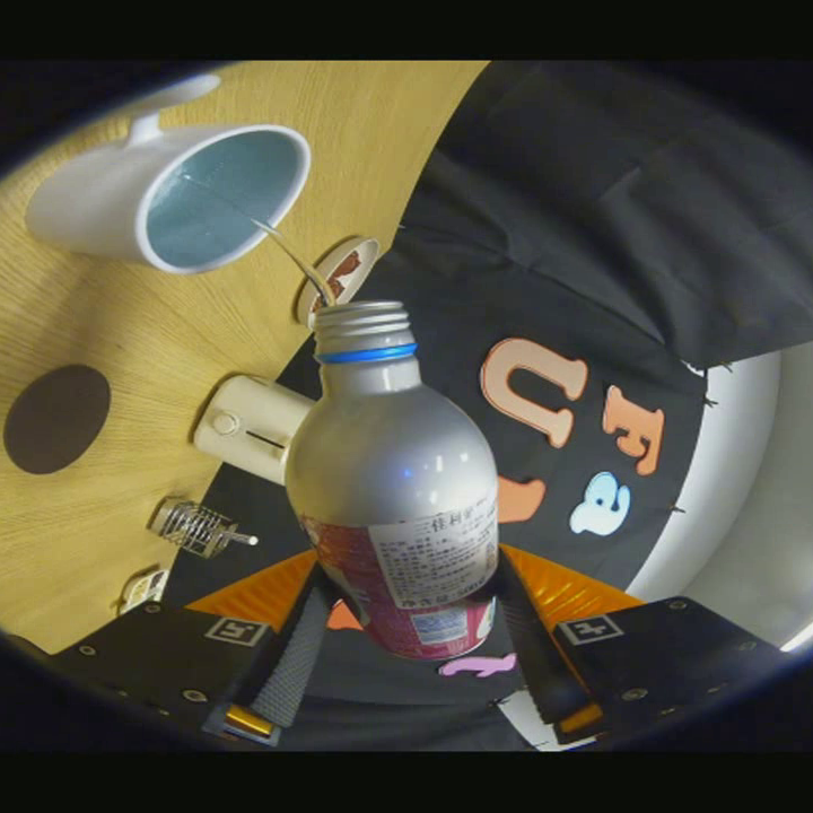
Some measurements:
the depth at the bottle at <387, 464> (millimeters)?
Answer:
I'd estimate 94 mm.
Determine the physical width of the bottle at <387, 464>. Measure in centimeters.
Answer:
Close to 6 cm.
